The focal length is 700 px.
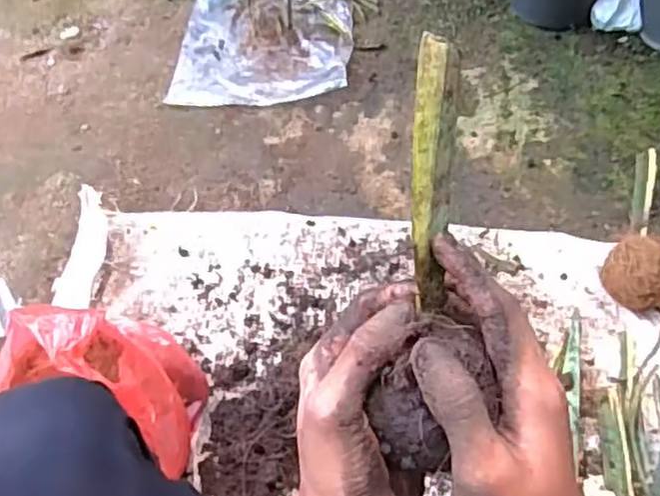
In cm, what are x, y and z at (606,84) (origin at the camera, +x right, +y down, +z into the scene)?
(50.2, -29.7, 126.3)

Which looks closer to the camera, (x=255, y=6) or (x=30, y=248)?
(x=30, y=248)

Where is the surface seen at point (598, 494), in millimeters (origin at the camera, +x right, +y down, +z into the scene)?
(312, 286, 813)

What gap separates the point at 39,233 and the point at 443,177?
92.7cm

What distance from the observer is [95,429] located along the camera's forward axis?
38.4 centimetres

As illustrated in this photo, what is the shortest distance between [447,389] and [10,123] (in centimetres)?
120.2

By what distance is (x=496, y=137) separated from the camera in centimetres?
119.4

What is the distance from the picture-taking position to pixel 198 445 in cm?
89.0

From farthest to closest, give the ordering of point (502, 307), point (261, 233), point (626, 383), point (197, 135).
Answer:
point (197, 135) → point (261, 233) → point (626, 383) → point (502, 307)

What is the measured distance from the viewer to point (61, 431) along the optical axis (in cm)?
37.8

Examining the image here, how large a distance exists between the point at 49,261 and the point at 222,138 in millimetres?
348

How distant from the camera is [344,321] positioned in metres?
0.355

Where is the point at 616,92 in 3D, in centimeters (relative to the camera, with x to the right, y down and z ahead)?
(51.4, -27.9, 124.8)

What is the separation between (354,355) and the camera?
12.03 inches

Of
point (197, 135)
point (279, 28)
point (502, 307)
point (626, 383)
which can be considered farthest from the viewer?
point (279, 28)

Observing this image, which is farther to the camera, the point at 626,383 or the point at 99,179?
the point at 99,179

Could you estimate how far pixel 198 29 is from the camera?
4.550 ft

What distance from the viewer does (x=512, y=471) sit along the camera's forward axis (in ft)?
0.928

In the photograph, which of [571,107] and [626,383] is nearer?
[626,383]

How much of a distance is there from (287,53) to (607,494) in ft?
3.085

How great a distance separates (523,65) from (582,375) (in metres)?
0.649

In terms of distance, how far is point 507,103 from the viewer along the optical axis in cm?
124.6

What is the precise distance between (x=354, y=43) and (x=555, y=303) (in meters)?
0.664
